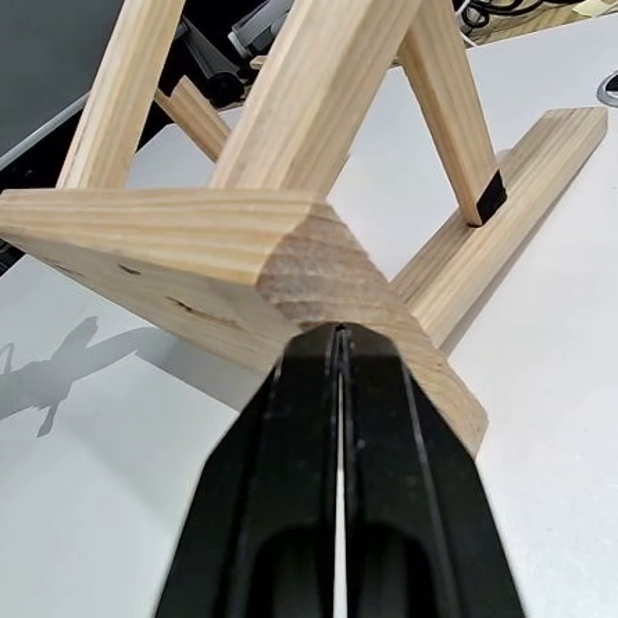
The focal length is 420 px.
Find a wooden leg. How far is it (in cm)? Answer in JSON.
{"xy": [431, 52], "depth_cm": 15.0}
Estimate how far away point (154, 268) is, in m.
0.12
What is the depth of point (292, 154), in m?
0.12
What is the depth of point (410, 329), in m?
0.13
